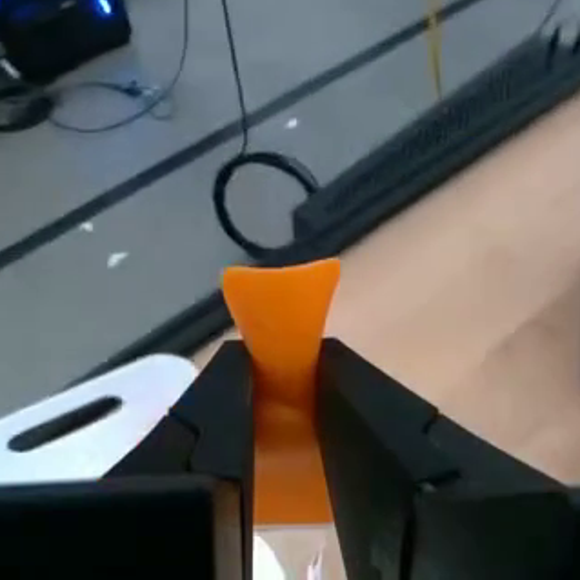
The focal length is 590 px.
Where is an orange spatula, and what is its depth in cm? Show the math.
Location: (277, 319)
Opposite edges: (280, 268), (280, 526)
Apparent size = 526 - 268 = 258 px
Actual size ≈ 4.6 cm
Distance = focal length × actual size / apparent size = 590 × 4.6 / 258 = 10.5 cm
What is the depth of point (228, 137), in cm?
188.0
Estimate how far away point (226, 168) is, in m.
1.41
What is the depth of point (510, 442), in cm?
30.6
